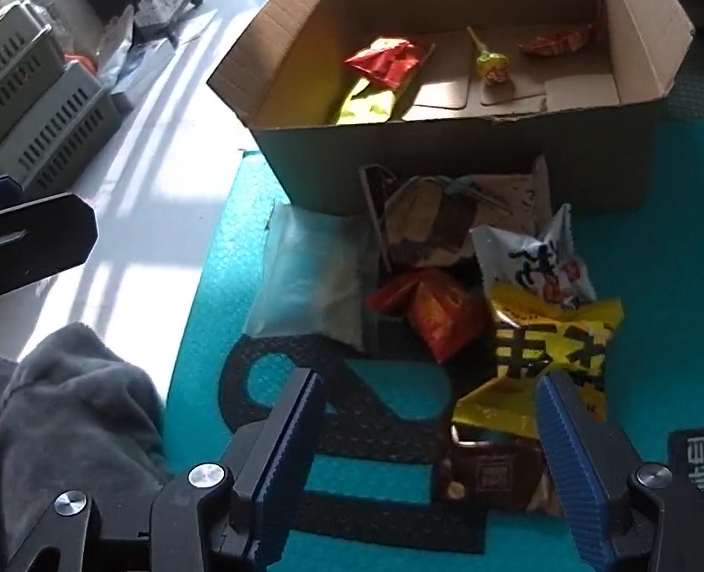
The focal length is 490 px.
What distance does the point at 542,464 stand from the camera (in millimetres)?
203

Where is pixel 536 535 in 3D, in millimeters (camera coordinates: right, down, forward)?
(82, 120, 198)

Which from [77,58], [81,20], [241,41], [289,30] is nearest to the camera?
[241,41]

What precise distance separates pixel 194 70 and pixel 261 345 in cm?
139.8

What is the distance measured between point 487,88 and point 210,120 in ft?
3.38

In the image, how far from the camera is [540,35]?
36.6 centimetres

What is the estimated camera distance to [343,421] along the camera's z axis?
0.849 feet

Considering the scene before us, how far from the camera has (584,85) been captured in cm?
31.8

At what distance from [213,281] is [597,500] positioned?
0.32 metres

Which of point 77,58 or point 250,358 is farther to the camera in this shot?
point 77,58

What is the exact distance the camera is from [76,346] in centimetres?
31.3

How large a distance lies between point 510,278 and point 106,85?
151.7 cm

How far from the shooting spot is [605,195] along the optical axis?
0.25 meters

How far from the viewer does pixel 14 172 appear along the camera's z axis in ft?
3.73

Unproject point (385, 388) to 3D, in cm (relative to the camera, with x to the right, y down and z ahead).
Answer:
(1.7, 5.5, 26.1)

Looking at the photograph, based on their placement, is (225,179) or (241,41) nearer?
(241,41)

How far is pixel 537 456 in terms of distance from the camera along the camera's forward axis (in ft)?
0.67
